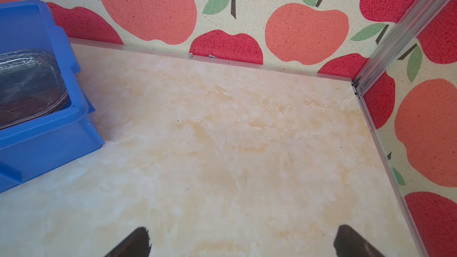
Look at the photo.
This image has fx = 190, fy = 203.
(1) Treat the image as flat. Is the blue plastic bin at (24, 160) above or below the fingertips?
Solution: Above
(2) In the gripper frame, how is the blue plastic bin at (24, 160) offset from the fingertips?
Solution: 0.263 m to the left / 0.054 m down / 0.134 m forward
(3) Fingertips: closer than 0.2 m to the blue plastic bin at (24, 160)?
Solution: No
